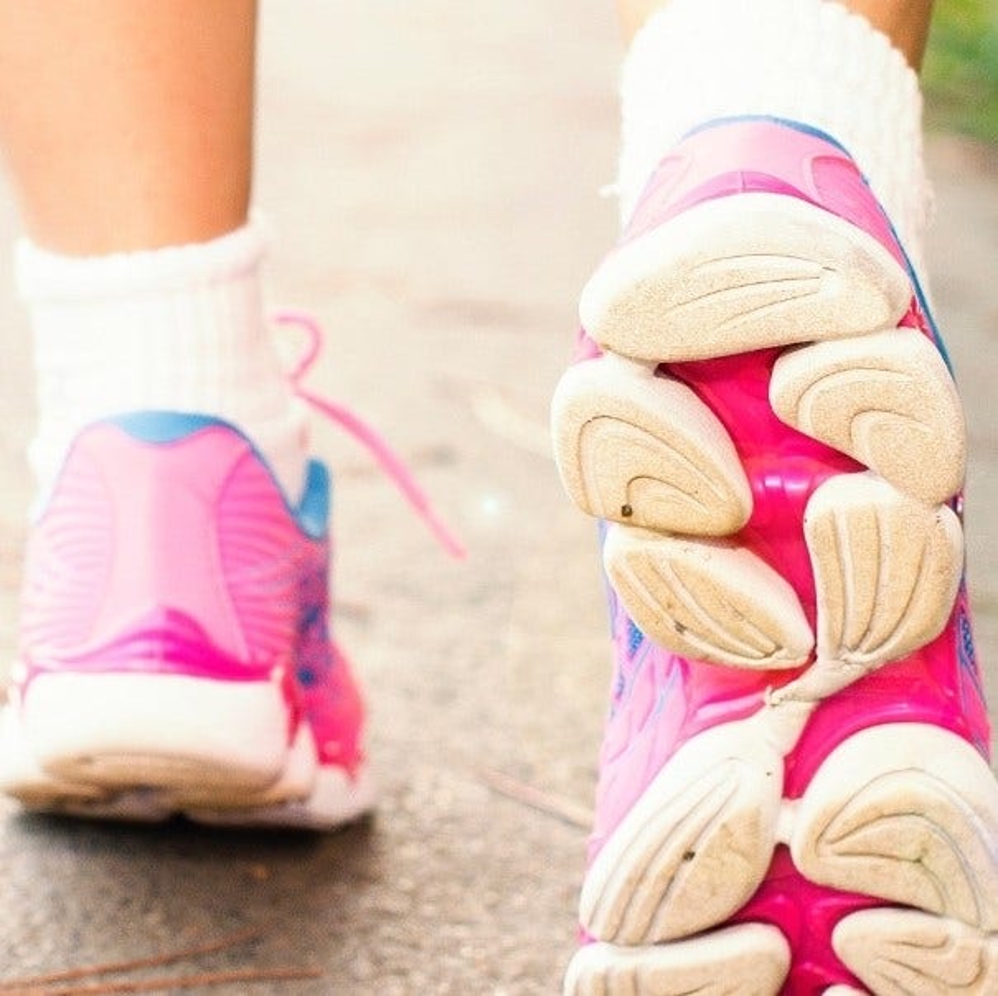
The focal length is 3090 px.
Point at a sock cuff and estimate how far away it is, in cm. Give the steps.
Position in the image: (137, 267)
Opposite edges: (18, 281), (266, 251)
Size in the image = sqrt((266 - 18)^2 + (281 - 251)^2) = 250 px
Physical size: about 6.6 cm
Depth = focal length * physical size / size in the image = 3090 * 6.6 / 250 = 81.6 cm
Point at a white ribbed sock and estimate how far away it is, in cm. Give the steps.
Position in the image: (159, 345)
Opposite edges: (30, 315), (281, 371)
Size in the image = sqrt((281 - 30)^2 + (371 - 315)^2) = 257 px
Physical size: about 6.8 cm
Depth = focal length * physical size / size in the image = 3090 * 6.8 / 257 = 81.8 cm
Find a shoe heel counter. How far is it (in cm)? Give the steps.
Position in the image: (175, 556)
Opposite edges: (30, 556), (297, 553)
Size in the image = sqrt((297 - 30)^2 + (556 - 553)^2) = 267 px
Physical size: about 6.9 cm
Depth = focal length * physical size / size in the image = 3090 * 6.9 / 267 = 79.9 cm
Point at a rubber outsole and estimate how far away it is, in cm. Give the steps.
Position in the image: (757, 617)
Opposite edges: (744, 202), (830, 993)
Size in the image = sqrt((830 - 744)^2 + (993 - 202)^2) = 796 px
Physical size: about 16.7 cm
Depth = focal length * physical size / size in the image = 3090 * 16.7 / 796 = 64.8 cm
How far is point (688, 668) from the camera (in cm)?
67.5
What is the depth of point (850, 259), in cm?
62.5
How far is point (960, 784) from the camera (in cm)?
64.7
